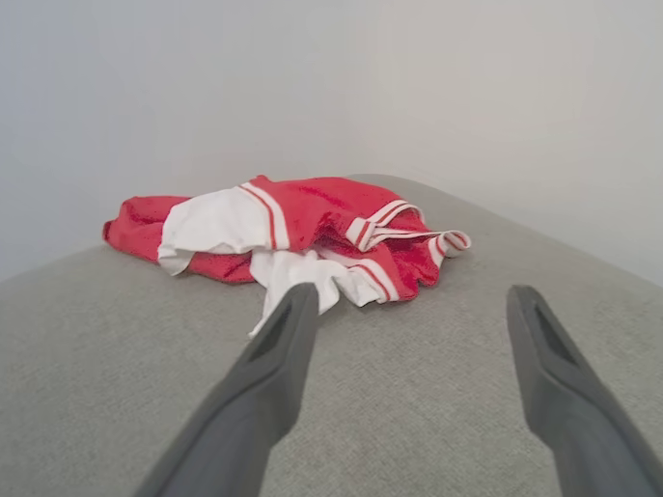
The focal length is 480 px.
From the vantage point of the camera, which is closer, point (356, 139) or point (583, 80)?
point (583, 80)

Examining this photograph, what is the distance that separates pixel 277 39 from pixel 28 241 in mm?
567

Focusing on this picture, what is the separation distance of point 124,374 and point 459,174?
22.49 inches

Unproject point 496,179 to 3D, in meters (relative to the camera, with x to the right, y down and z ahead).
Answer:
(0.244, -0.103, 0.678)

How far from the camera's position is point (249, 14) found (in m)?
0.91

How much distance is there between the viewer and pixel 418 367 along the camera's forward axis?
28.5cm

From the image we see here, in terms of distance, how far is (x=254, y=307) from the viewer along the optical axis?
0.38 meters

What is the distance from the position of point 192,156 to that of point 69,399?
27.25 inches

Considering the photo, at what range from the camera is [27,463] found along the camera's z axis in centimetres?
29.6

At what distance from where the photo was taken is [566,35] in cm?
53.3

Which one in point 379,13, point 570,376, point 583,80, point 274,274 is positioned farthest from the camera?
point 379,13

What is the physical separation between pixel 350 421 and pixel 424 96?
62.3 cm

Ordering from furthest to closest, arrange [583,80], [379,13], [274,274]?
1. [379,13]
2. [583,80]
3. [274,274]

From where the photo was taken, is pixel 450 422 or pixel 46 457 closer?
pixel 450 422

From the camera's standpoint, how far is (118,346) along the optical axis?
1.210ft

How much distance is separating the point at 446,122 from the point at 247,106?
16.75 inches

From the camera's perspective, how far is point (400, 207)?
1.415 feet

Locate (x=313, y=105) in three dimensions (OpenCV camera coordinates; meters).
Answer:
(-0.036, -0.305, 1.033)

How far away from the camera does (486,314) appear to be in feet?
1.05

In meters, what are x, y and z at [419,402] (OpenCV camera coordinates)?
(0.049, 0.086, 0.261)

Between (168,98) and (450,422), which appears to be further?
(168,98)

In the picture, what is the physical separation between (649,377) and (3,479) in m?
0.37

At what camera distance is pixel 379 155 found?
2.999 ft
